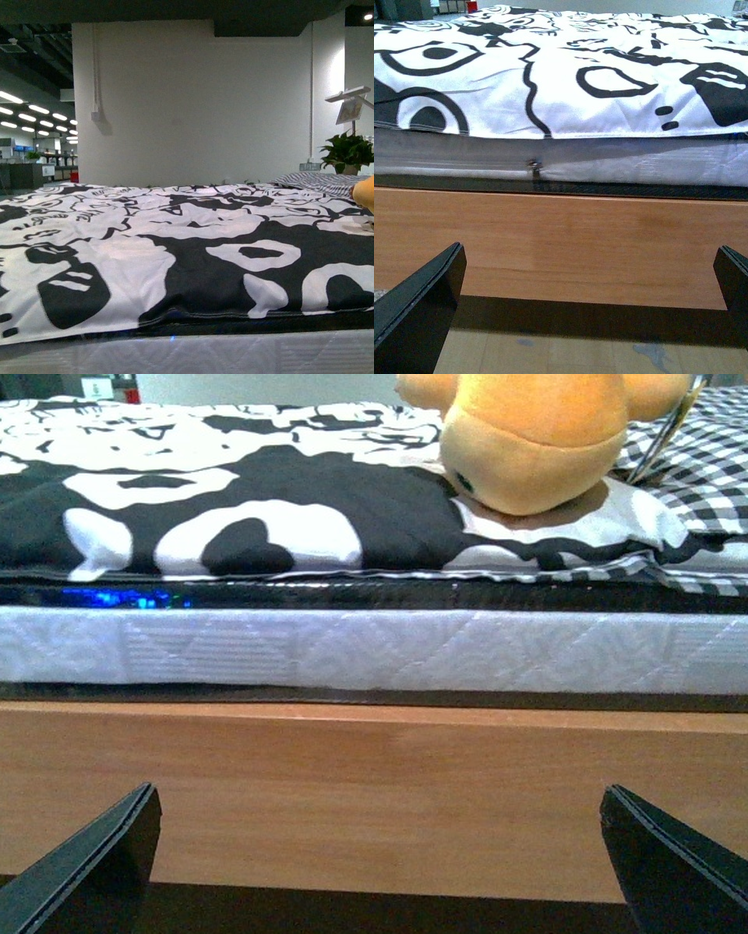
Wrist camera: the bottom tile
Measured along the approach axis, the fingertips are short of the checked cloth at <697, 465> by 12.2 inches.
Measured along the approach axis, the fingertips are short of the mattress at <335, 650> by 8.2 inches.
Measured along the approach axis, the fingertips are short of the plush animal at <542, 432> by 9.6 inches.
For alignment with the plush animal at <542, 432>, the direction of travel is right.
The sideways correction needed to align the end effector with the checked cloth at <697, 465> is 9.6 inches right.
